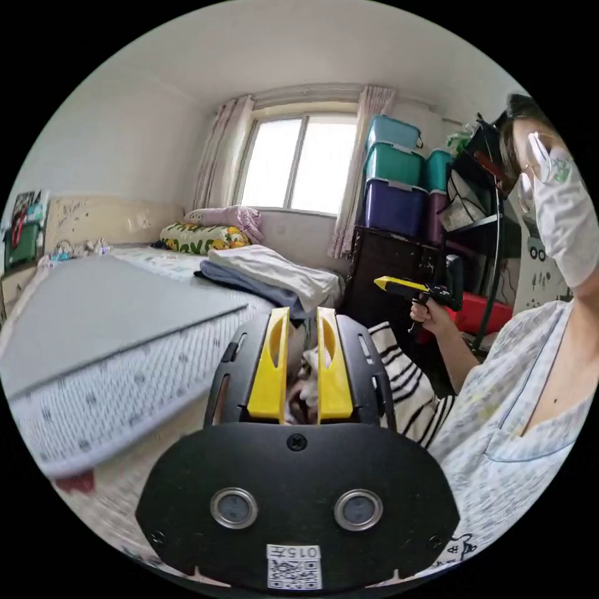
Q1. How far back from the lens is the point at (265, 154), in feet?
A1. 7.4 feet

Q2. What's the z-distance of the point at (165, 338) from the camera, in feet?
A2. 0.7 feet

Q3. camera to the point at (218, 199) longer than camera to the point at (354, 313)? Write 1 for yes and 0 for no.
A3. 1

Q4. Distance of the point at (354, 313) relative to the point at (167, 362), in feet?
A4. 4.9 feet

